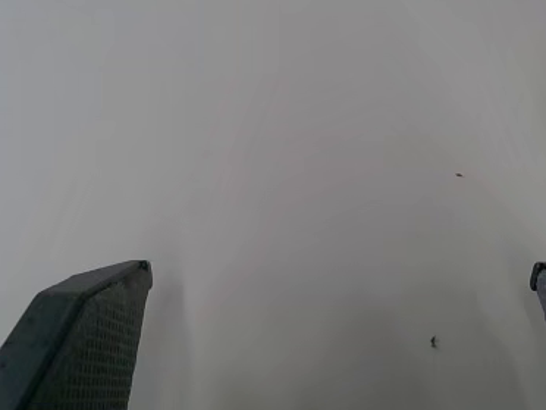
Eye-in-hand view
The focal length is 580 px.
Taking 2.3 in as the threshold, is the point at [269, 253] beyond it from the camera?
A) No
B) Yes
B
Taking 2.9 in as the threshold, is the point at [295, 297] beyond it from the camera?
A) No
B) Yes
B
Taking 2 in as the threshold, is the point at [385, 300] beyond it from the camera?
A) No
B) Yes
B
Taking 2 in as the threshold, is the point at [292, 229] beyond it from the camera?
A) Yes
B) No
A
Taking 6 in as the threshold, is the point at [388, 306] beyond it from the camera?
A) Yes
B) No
B
